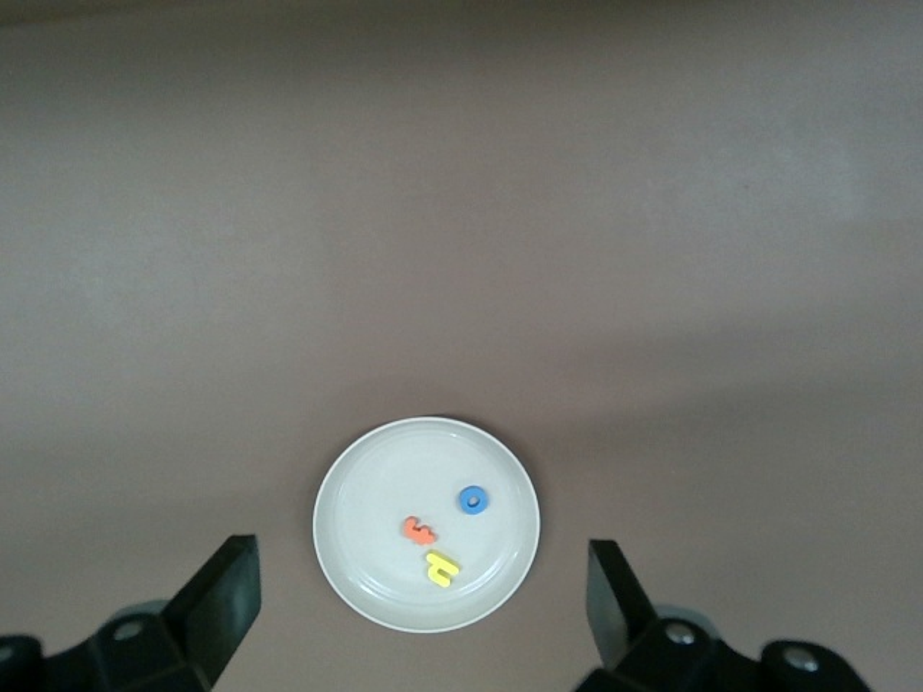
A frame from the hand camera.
* **the plate at 427,505_width:** 198 mm.
* **the plate at 427,505 camera distance:** 507 mm.
